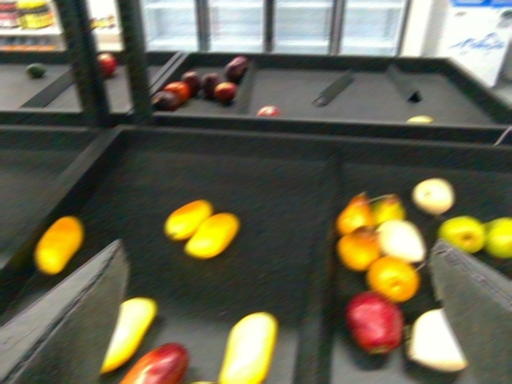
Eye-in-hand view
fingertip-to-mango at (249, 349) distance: 45 cm
